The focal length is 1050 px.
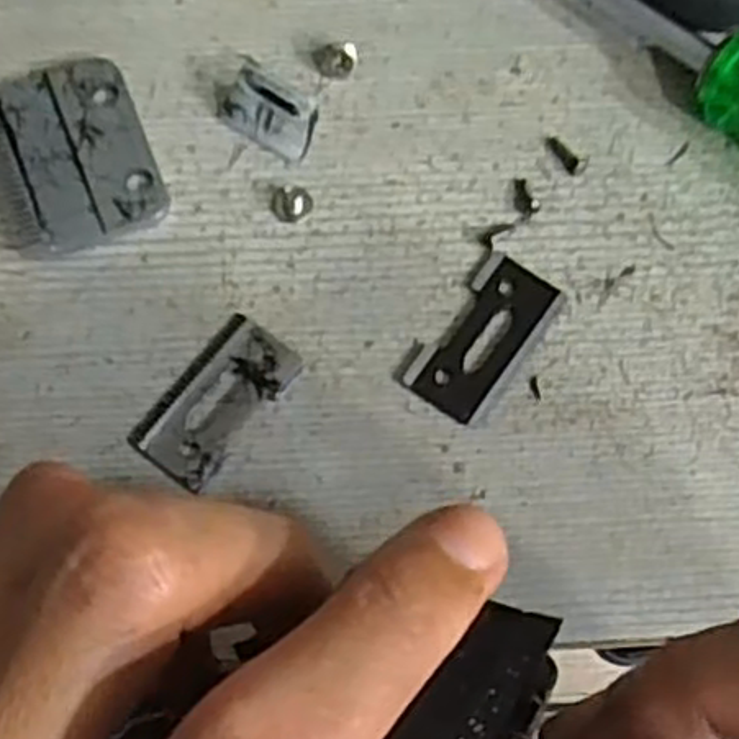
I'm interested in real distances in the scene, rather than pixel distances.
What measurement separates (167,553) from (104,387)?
0.411 ft

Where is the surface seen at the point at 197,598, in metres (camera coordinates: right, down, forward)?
(-0.022, 0.029, 0.130)

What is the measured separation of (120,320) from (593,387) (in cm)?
11.2

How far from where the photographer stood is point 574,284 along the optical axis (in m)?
0.257

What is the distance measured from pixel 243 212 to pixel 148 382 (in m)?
0.048

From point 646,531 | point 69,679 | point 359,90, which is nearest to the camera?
point 69,679

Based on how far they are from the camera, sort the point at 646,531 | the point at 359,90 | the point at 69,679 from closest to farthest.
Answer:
the point at 69,679, the point at 646,531, the point at 359,90

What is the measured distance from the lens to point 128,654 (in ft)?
0.417

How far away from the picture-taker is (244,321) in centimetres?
25.1

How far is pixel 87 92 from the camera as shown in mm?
267

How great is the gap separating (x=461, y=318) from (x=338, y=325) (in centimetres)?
2.9

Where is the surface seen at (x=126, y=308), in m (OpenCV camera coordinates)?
(-0.057, -0.013, 0.253)

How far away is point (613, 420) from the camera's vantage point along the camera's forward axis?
0.245 m

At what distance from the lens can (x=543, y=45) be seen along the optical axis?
0.278 m

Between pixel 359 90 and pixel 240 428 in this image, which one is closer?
pixel 240 428

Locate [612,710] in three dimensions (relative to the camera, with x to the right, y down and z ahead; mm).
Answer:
(34, 48, 142)

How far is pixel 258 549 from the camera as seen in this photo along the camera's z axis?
142 mm

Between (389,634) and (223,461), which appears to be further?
(223,461)

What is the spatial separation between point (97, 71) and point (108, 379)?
0.077m

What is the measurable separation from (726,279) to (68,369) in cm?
15.7

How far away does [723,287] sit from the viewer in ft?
0.842

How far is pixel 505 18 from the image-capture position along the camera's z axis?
281mm

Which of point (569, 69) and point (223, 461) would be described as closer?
point (223, 461)
